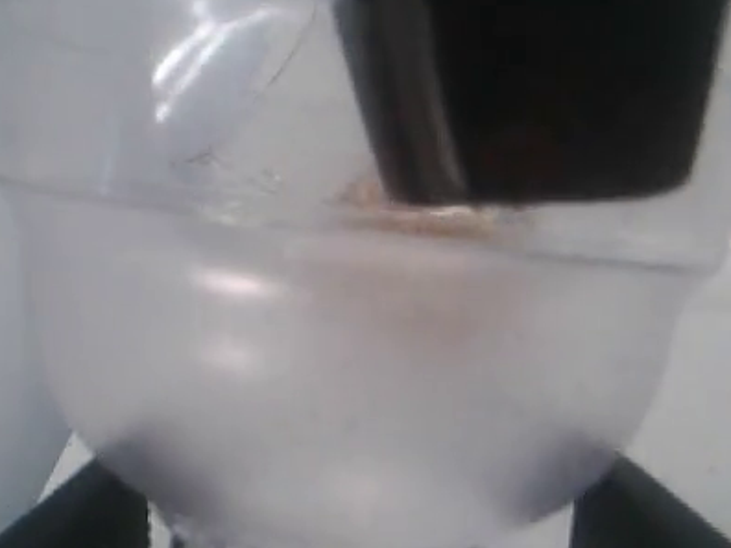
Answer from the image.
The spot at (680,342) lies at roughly 33 cm from the camera.
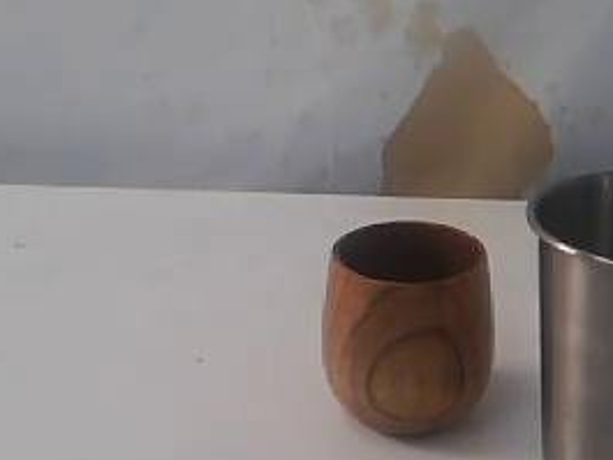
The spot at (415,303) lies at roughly 45 cm from the camera.
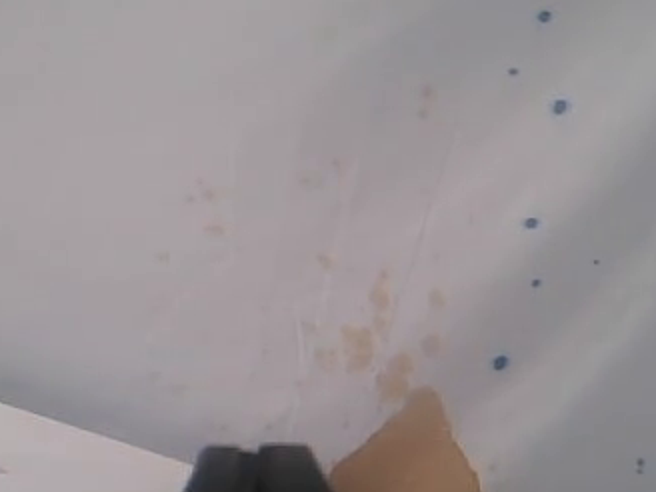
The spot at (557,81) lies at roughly 68 cm from the camera.
